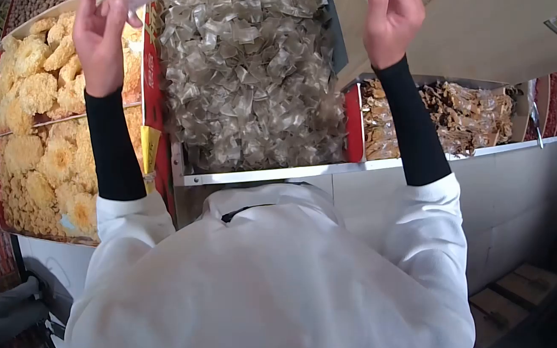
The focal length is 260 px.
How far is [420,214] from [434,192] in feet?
0.138

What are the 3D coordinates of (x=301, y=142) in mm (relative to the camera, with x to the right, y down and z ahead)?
(61, -84, 692)

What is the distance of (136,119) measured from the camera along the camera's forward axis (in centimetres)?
58.8

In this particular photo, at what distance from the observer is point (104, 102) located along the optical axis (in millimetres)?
253

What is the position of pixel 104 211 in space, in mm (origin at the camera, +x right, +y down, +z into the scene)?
(-268, 63, 340)

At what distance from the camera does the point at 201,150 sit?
2.173ft

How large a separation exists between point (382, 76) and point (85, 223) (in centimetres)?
78.1

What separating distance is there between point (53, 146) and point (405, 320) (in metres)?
0.910

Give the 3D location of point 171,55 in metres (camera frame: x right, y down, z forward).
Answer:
(-0.259, -0.295, 0.563)

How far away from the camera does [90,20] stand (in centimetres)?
17.5

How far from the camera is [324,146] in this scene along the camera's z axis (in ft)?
2.321

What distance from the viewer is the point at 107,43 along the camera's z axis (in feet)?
0.623

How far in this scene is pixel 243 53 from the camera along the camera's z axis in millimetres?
537

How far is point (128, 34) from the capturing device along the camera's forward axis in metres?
0.620

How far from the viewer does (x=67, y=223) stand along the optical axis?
2.241 feet
